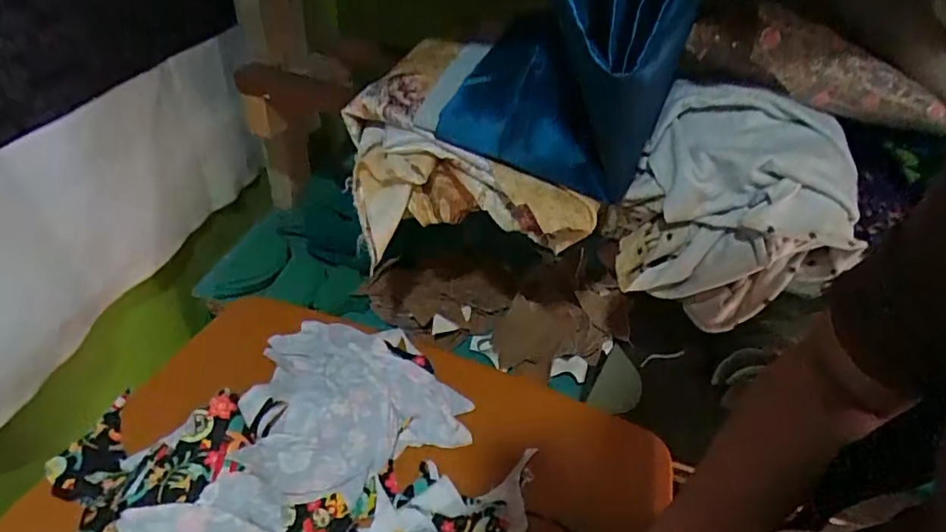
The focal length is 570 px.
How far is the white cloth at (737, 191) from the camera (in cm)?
50.8
